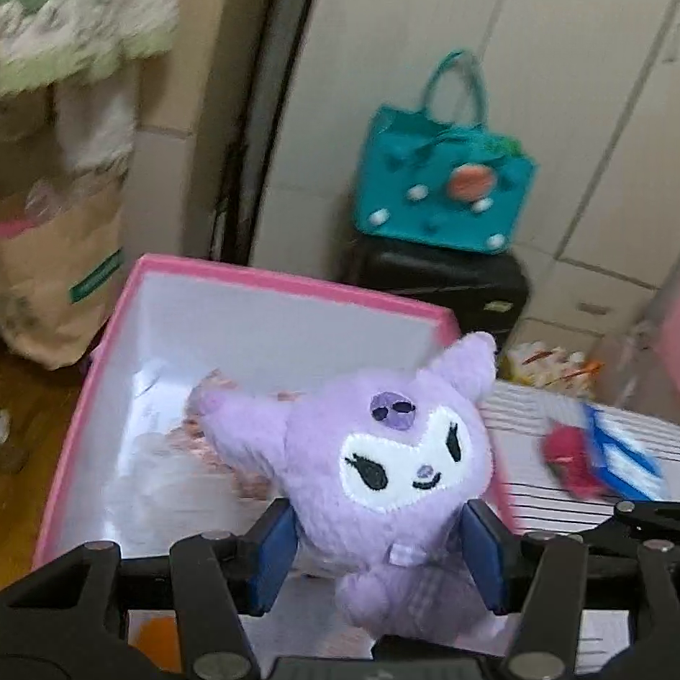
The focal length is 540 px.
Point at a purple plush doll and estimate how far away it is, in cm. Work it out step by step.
Position in the image: (375, 459)
Opposite edges: (343, 377), (390, 633)
Size in pixels = √((390 − 343)² + (633 − 377)²) = 260 px
True size ≈ 8.1 cm
Depth = focal length × true size / size in pixels = 540 × 8.1 / 260 = 16.8 cm
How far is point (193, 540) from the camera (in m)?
0.107
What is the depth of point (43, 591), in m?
0.075
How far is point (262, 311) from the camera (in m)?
0.337
